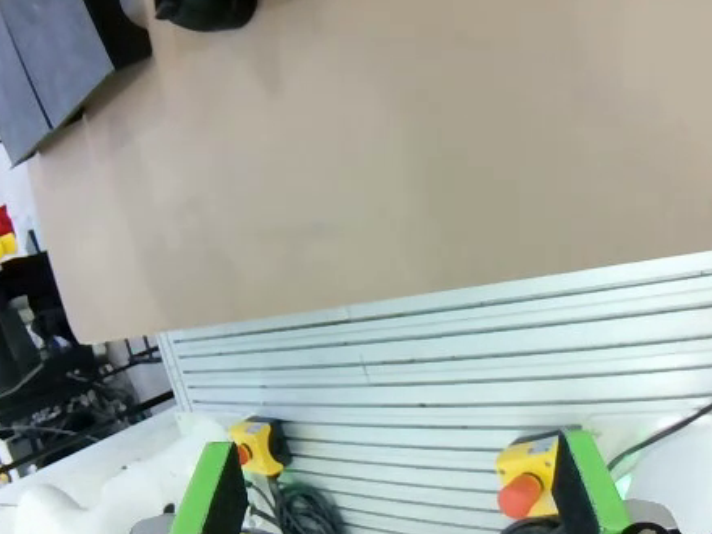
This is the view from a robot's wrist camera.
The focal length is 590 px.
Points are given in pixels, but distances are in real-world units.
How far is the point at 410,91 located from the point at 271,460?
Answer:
Around 643 mm
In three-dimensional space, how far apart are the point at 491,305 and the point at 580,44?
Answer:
Around 322 mm
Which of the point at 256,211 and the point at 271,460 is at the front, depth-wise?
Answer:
The point at 256,211
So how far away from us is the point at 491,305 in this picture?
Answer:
Around 621 mm
